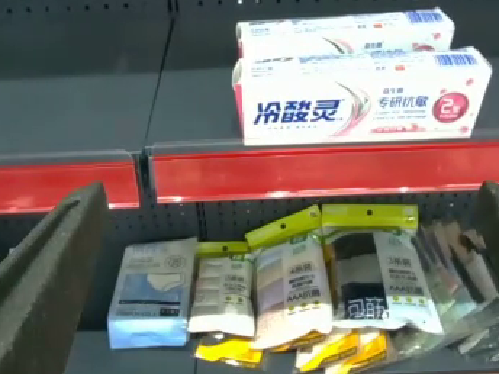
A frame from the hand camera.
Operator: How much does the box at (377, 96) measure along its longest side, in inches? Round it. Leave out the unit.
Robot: 7
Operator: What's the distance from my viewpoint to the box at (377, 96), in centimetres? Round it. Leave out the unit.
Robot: 35
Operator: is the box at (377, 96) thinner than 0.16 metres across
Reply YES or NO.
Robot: YES
